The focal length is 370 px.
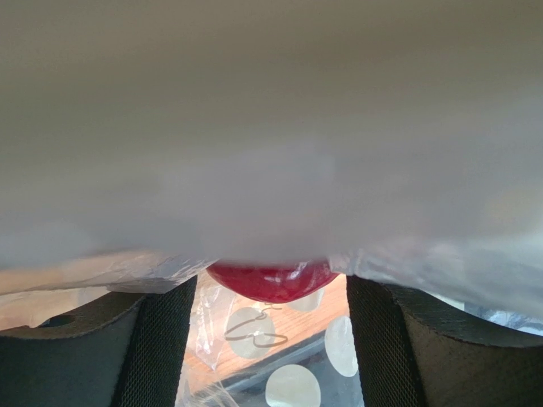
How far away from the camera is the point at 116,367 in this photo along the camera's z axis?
72 millimetres

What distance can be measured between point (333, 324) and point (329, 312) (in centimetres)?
2.0

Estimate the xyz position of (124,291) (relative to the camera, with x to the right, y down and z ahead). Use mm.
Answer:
(-39, 23, 96)

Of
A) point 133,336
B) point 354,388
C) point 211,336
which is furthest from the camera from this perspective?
point 354,388

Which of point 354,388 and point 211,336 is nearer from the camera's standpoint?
point 211,336

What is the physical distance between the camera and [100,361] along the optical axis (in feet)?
0.216

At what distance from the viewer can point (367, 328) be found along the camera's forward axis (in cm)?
11.3

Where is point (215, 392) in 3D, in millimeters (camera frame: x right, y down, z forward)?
(-42, 141, 271)

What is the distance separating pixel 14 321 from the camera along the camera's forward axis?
170 millimetres

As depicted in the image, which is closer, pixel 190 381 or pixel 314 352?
pixel 190 381

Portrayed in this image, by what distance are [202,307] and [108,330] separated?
0.521 feet

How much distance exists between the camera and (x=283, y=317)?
268 mm

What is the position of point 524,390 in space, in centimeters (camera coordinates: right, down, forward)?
(3.4, 2.5, 4.8)

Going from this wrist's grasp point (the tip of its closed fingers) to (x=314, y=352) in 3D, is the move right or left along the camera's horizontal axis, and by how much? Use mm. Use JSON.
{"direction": "right", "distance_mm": 37}

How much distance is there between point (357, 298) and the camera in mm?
125

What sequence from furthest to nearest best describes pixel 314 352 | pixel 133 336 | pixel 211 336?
pixel 314 352
pixel 211 336
pixel 133 336

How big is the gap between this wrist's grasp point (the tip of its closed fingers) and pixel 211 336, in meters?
0.120

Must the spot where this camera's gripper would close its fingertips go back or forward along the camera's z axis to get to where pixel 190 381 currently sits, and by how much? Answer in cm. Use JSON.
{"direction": "forward", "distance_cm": 10.3}

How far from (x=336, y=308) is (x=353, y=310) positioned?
0.175 metres

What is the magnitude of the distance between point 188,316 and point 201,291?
87 mm

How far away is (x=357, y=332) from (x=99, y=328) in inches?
3.40

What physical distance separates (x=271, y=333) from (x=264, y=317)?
0.020 m

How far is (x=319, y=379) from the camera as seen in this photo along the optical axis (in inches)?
13.27

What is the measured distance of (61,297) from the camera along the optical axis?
0.174 metres

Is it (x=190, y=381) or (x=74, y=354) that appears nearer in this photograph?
(x=74, y=354)

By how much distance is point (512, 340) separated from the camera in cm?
5.8

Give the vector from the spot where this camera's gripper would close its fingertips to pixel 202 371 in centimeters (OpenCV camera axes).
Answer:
(-4.8, 9.7, 10.4)
